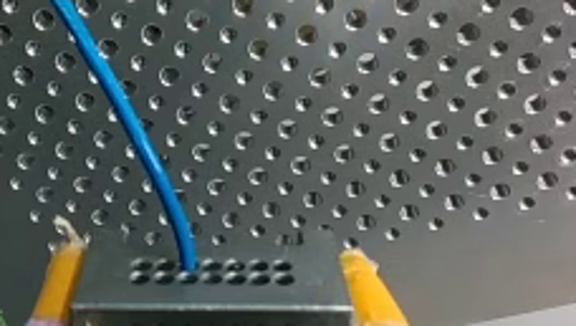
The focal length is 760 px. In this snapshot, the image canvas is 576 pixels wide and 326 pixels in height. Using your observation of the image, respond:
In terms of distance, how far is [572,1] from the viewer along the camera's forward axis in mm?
311

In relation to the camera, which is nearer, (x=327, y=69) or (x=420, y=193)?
(x=327, y=69)

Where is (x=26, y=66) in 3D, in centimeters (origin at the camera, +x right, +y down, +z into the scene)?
(-11.0, -4.1, 31.2)

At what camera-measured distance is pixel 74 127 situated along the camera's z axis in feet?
1.089

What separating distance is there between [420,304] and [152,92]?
6.79 inches

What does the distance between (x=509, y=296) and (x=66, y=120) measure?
228mm

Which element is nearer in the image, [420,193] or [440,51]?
[440,51]

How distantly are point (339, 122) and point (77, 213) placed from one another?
0.132 m

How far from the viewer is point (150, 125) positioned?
334 mm

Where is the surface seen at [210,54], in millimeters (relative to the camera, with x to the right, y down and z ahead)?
(-32, -45, 313)

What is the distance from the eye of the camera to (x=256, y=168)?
343mm

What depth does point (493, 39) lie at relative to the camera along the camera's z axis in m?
0.312

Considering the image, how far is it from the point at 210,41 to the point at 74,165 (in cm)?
8.9

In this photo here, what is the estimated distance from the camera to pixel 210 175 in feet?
1.130

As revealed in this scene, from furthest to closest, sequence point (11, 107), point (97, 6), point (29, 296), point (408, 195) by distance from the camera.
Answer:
point (29, 296)
point (408, 195)
point (11, 107)
point (97, 6)

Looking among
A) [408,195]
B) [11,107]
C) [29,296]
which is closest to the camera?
[11,107]

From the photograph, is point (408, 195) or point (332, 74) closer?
point (332, 74)

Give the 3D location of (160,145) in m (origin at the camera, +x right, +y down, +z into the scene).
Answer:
(-0.057, -0.008, 0.335)

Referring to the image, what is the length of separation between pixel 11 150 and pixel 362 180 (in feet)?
0.524

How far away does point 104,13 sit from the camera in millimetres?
300

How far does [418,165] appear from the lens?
0.344 metres

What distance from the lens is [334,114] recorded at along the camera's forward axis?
336mm

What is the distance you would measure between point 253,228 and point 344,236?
0.043 meters
